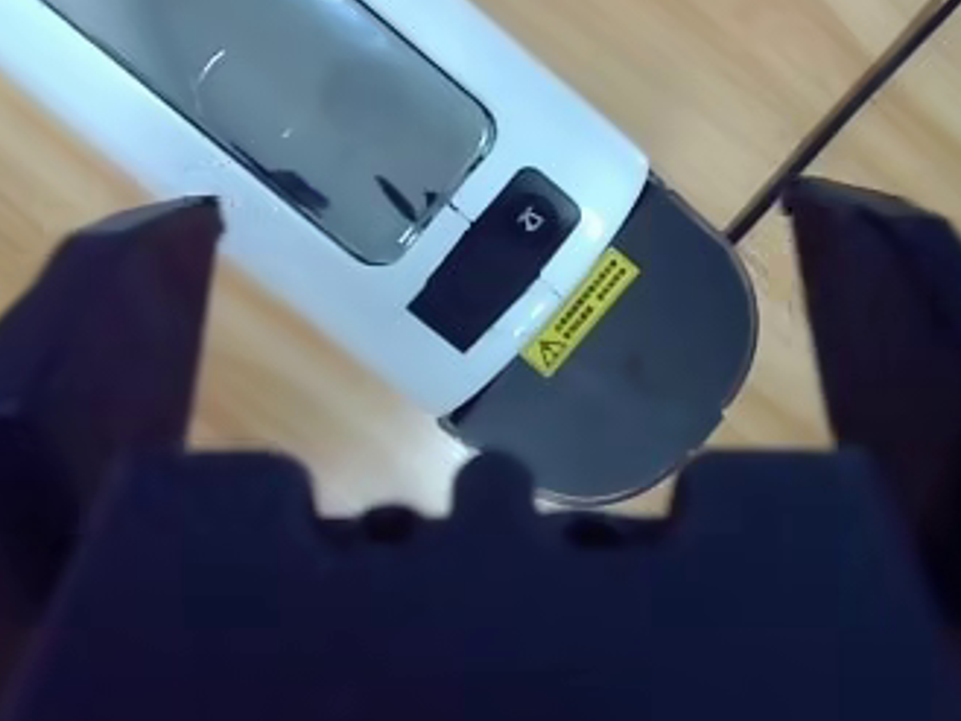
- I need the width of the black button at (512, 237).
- 2.1 centimeters.
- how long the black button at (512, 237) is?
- 4.7 centimeters.
